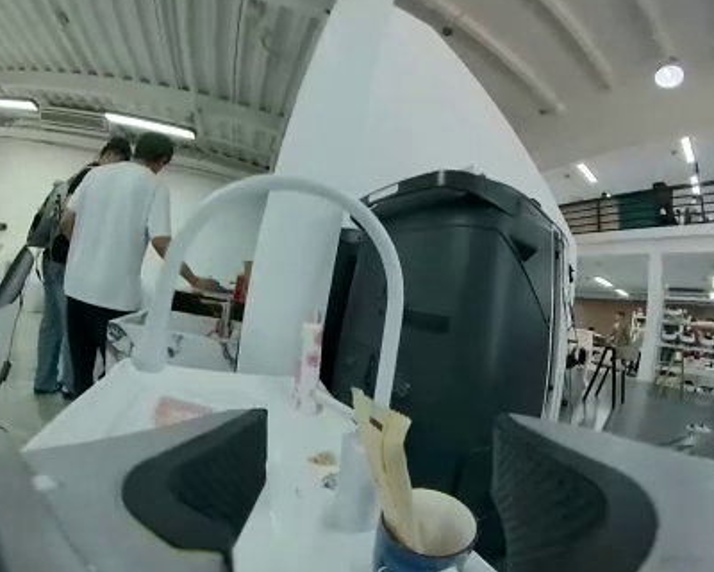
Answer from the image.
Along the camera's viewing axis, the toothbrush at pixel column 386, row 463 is 5.4 inches out.
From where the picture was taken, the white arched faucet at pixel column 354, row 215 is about 9.2 inches away.
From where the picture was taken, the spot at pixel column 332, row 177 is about 33.4 inches away.
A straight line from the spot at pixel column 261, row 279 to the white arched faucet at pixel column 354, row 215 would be 24.4 inches long.
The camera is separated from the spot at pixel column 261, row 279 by 30.9 inches.
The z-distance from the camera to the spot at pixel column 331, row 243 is 33.2 inches.
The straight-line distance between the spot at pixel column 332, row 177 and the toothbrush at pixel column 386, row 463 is 33.4 inches.
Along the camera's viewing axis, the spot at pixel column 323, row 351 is 34.4 inches out.
